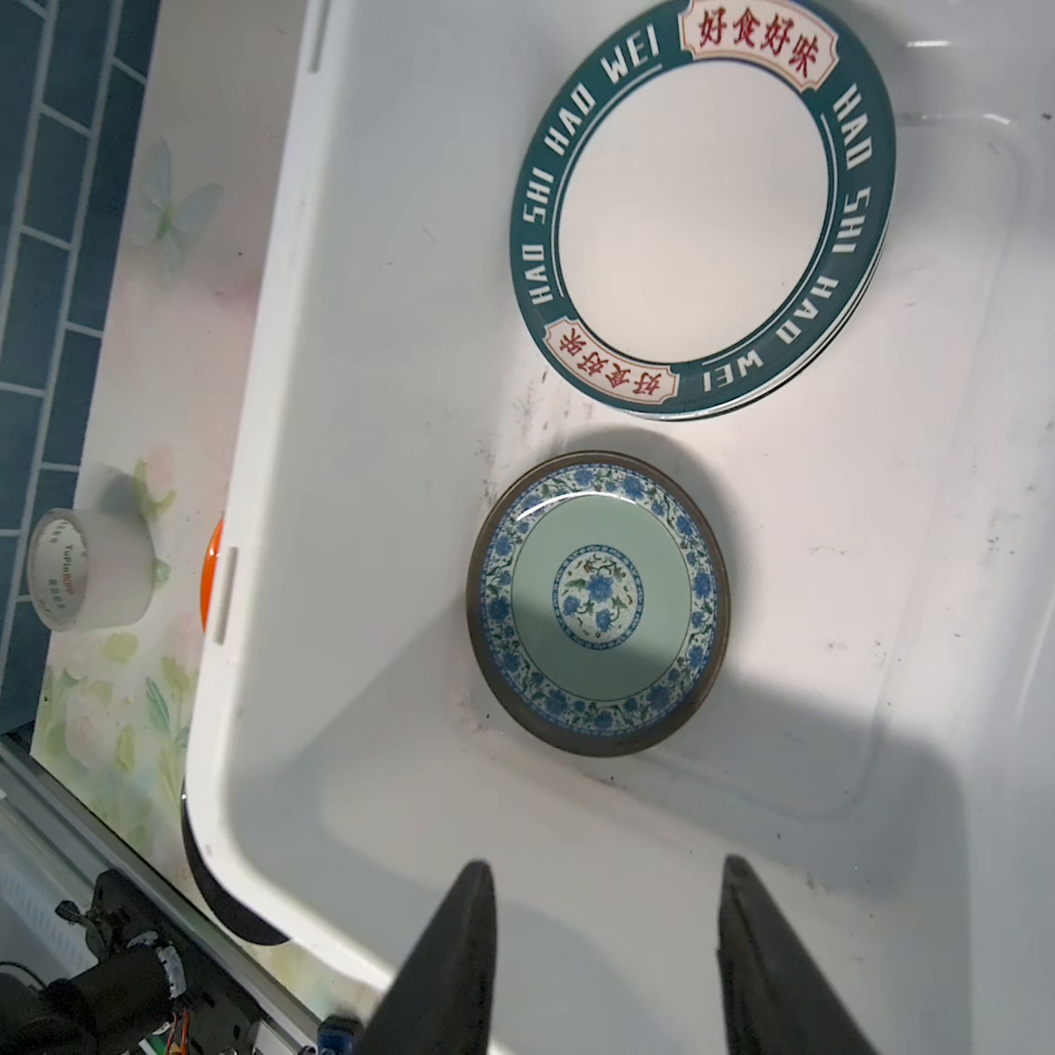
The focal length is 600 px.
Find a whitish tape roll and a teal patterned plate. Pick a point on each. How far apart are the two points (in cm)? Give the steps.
Whitish tape roll: at (93, 551), depth ≈ 46.2 cm
Teal patterned plate: at (597, 587), depth ≈ 32.9 cm
Offset in the image plane ≈ 39.2 cm
Depth offset = 46.2 - 32.9 = 13.3 cm
Distance = sqrt(offset in the image plane^2 + depth offset^2) = sqrt(39.2^2 + 13.3^2) = 41.4 cm
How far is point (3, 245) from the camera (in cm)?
49.2
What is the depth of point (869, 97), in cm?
24.8
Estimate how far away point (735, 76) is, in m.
0.277
